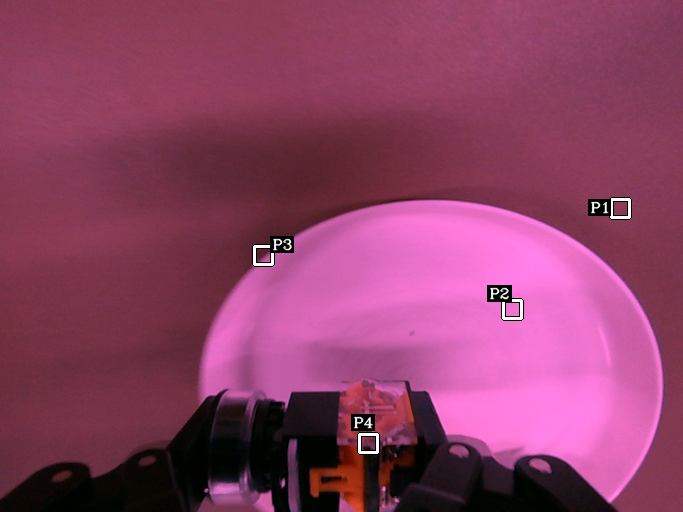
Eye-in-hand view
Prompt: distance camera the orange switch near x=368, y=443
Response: 12 centimeters.

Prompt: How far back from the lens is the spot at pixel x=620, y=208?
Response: 15 centimeters.

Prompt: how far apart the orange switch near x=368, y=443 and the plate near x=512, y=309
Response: 8 centimeters.

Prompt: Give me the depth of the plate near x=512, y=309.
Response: 16 centimeters.

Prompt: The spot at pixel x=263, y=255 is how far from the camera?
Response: 17 centimeters.

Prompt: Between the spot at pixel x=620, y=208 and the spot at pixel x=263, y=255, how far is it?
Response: 14 centimeters.

